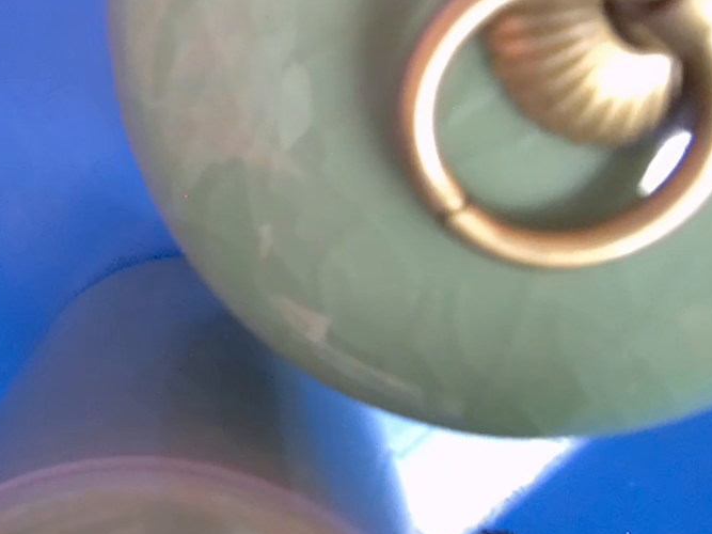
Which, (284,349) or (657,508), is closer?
(284,349)

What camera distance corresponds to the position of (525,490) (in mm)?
184

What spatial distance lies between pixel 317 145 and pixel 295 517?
0.04m

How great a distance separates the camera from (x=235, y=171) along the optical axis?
63mm

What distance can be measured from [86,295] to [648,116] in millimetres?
117

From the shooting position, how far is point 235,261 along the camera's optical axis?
67 millimetres

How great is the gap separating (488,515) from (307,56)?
145 millimetres

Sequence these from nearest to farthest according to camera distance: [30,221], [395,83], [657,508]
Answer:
[395,83], [30,221], [657,508]

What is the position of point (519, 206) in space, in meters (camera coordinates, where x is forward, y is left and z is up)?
(0.064, -0.012, 0.005)

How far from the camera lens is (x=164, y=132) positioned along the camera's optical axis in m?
0.06

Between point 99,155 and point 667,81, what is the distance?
115 millimetres

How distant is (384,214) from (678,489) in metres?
0.15

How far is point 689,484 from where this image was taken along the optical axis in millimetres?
190

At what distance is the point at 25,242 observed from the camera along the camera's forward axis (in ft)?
0.48

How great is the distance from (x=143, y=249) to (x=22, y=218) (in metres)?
0.03

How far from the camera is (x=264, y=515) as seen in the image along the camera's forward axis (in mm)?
76

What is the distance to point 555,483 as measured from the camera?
18.5 cm

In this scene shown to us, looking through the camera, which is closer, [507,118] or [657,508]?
[507,118]

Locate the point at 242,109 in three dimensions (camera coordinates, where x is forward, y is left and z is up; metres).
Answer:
(0.061, 0.010, 0.013)

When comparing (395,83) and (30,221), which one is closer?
(395,83)

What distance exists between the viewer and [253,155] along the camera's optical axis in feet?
0.20

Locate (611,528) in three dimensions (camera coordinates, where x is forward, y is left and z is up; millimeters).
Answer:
(190, -52, -53)

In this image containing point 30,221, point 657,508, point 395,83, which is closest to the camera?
point 395,83
